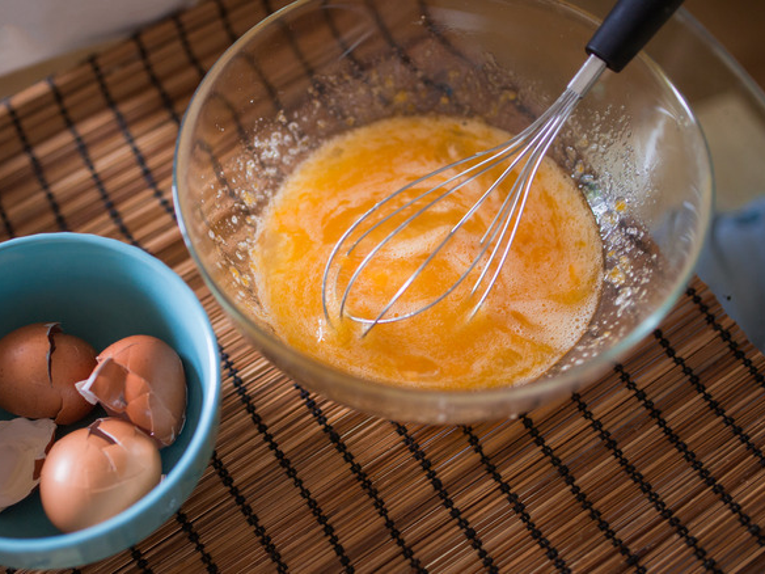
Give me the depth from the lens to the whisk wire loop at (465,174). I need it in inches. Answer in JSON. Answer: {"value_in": 19.2}
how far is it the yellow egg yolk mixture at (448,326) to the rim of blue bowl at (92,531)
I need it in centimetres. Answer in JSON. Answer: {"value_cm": 16.1}
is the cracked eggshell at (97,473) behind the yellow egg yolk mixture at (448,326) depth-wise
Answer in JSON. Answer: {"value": false}
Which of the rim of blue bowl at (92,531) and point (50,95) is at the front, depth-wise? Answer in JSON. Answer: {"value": "rim of blue bowl at (92,531)"}
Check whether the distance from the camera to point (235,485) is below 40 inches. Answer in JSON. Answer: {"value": true}
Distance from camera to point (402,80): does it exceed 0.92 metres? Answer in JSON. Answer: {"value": false}
